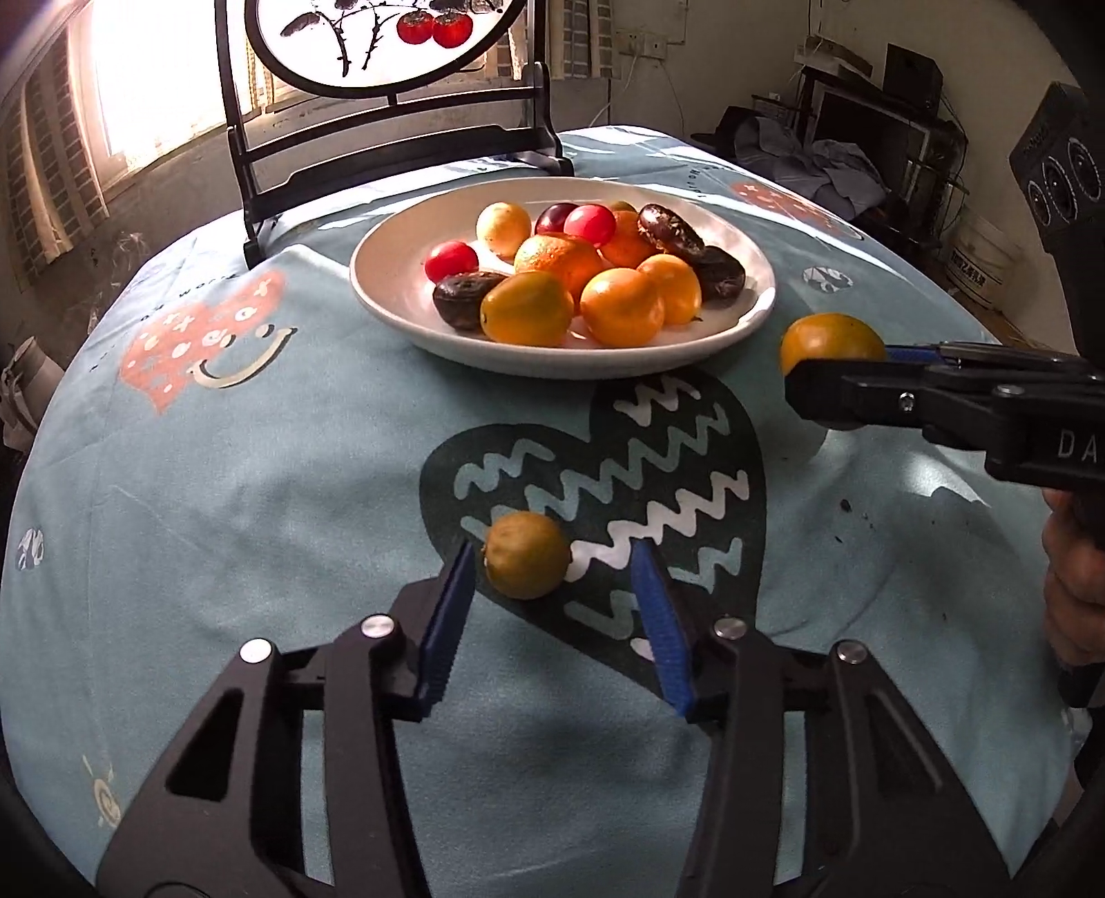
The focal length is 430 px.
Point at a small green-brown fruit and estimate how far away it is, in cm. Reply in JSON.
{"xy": [527, 564], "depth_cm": 12.1}
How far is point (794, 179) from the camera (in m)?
0.81
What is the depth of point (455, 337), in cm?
15.5
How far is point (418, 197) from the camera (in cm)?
35.4
